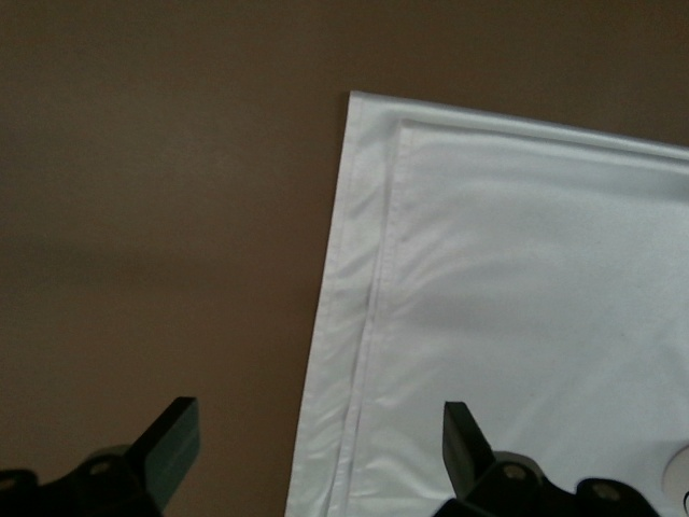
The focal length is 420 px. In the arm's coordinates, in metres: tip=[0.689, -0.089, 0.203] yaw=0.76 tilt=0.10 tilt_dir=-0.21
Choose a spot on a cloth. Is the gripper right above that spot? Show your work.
Cloth: at (517, 280)
Spot straight below the gripper: (323, 296)
Error right in the image ≈ 0.172 m
Error up in the image ≈ 0.009 m
Image right, in the arm's axes = (cos(yaw), sin(yaw)) = (cos(0.76), sin(0.76)) = (0.725, 0.689)
Image up, in the arm's axes = (-sin(yaw), cos(yaw)) = (-0.689, 0.725)
Move = error right * image right + error up * image up = 0.172 * (0.725, 0.689) + 0.009 * (-0.689, 0.725) = (0.118, 0.125) m
Goal = tip + move = (0.689, -0.089) + (0.118, 0.125) = (0.807, 0.036) m
Length of the move = sqrt(0.118^2 + 0.125^2) = 0.172 m
Lined up (within 0.02 m)? 0.172 >= 0.02, so no
